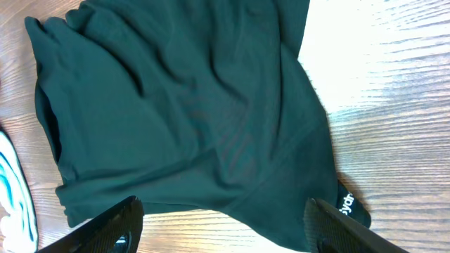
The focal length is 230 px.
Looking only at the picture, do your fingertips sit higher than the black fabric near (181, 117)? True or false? False.
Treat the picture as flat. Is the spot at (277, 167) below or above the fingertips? Above.
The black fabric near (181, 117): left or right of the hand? Left.
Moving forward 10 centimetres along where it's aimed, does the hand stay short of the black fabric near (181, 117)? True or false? true
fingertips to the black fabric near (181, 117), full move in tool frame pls 6.0 centimetres to the left, 5.2 centimetres down, 22.8 centimetres forward.
